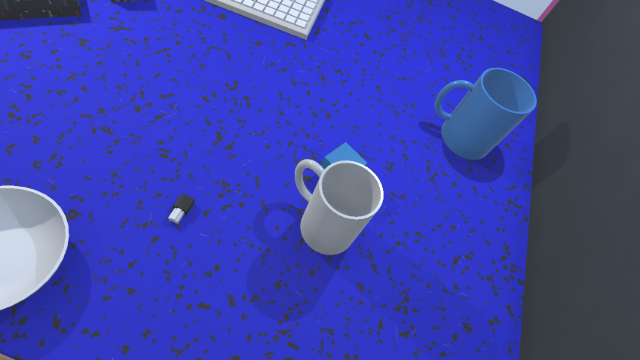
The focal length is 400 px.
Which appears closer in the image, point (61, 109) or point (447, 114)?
point (61, 109)

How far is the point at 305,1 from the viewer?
714 mm

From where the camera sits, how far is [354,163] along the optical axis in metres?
0.441

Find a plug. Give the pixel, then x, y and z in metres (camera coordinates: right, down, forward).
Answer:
[181,208], at (-0.163, 0.033, 0.468)

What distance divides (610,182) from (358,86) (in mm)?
370

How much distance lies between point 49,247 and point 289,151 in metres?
0.302

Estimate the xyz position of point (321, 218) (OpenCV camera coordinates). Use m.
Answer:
(0.002, 0.042, 0.430)

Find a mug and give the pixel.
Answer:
[484,114]

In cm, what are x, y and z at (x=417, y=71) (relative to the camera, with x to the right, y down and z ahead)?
(17.5, -19.4, 71.0)

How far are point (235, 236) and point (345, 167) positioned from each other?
157 millimetres

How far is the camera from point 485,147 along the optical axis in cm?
60.3

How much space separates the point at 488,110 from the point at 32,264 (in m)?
0.576

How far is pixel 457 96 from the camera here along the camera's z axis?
0.699 m

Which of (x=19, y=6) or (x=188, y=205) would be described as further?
(x=19, y=6)

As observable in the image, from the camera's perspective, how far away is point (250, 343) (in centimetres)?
42.1

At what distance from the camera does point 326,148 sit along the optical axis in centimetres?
57.6

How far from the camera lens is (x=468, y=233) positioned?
0.557 metres

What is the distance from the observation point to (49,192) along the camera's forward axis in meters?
0.454

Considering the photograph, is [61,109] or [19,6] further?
[19,6]
